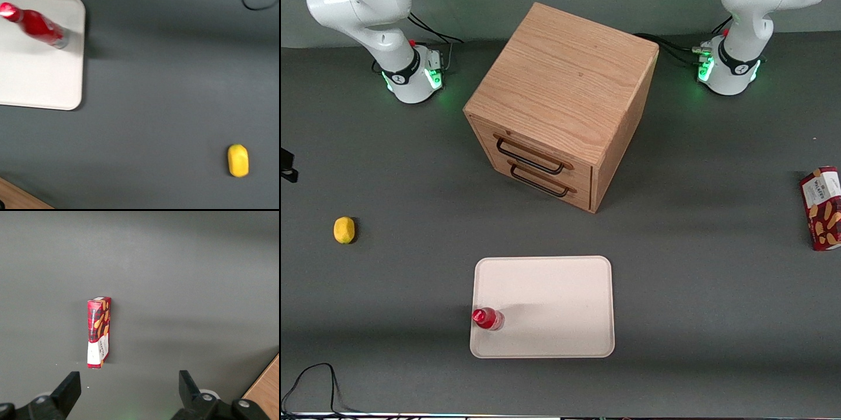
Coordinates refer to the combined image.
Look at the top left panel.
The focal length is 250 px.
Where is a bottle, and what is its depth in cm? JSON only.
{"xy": [39, 25], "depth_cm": 47.8}
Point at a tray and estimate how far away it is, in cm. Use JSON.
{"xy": [22, 76], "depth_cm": 60.6}
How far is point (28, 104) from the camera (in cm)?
61.3
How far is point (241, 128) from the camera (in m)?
0.625
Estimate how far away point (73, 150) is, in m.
0.630
